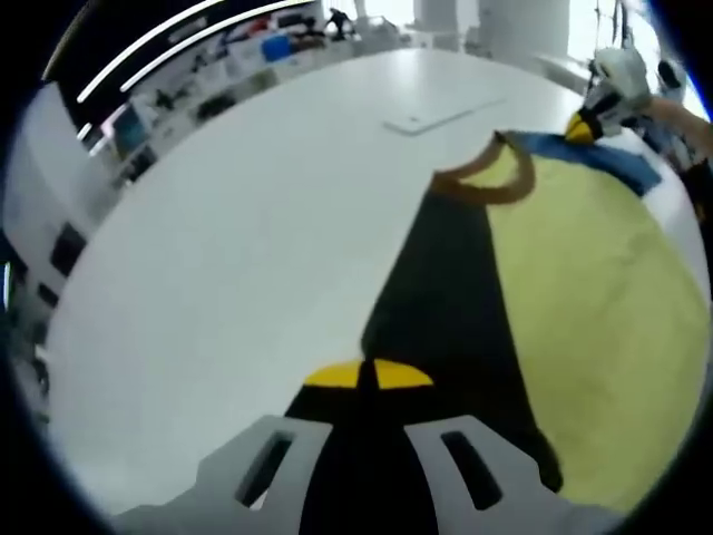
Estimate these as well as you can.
Out of the white table at pixel column 245, row 223 and the strip at pixel column 442, row 120, the one further from the camera is the strip.
Seen from the camera, the brown collar at pixel column 485, row 184 lies at a depth of 181 millimetres.
The point at column 495, row 117 has a depth from the camera of 259 millimetres.
Measured from the camera, the point at column 275, row 191 is 221 millimetres away.
The estimated depth of the point at column 264, row 372 from the camera is 127 millimetres.
The distance of the white table at pixel column 245, row 223 from the brown collar at pixel column 485, row 184 is about 221 millimetres.
In the real scene, the strip at pixel column 442, row 120 and the point at column 264, row 372 are separated by 327 millimetres, point to point.
Relative to the camera, the point at column 506, row 426 sits at a depth of 82 millimetres.
